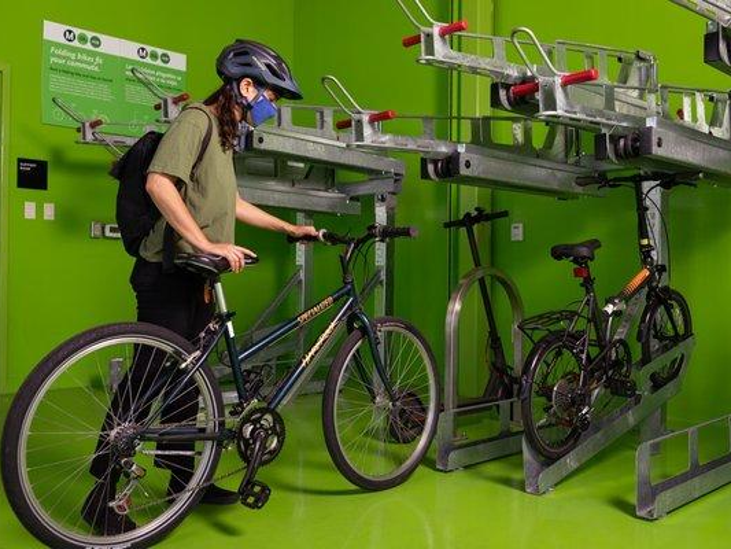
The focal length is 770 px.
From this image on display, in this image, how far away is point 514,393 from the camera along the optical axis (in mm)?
3592

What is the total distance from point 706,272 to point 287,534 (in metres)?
2.56

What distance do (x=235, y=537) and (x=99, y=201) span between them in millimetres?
3381

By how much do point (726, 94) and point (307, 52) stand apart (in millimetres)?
3574

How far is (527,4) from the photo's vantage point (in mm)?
4497

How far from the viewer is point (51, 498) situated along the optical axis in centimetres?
262

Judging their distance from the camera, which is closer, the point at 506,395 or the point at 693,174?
the point at 693,174

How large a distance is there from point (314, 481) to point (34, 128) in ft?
10.6

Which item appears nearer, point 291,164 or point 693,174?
point 693,174

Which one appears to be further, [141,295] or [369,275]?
[369,275]

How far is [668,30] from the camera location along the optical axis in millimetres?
3919

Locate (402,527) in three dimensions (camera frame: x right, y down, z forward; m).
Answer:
(0.12, 0.80, 2.42)

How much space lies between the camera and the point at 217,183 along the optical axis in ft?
7.72

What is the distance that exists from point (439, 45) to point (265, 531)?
1.65m

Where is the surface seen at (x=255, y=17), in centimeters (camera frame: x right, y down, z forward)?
(-85, -199, 594)

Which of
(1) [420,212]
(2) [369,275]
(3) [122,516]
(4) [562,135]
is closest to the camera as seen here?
(3) [122,516]

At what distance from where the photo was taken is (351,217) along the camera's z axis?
217 inches

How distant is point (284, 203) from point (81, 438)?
6.28 ft

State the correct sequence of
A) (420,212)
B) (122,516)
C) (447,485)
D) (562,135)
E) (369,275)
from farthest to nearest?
1. (420,212)
2. (369,275)
3. (562,135)
4. (447,485)
5. (122,516)

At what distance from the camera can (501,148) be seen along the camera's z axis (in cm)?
320

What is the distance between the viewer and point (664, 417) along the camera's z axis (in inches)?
131

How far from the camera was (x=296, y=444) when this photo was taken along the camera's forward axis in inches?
139

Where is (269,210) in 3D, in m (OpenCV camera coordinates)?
(-0.69, -0.46, 5.48)
